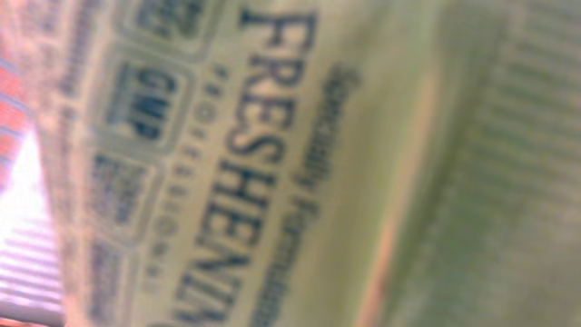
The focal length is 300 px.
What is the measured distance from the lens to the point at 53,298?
37.5cm

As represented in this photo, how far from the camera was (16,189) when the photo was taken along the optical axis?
378 millimetres

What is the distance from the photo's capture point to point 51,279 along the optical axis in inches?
14.85

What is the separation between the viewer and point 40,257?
14.76 inches

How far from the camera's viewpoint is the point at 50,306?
373 millimetres

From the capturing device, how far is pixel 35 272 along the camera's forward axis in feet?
1.228
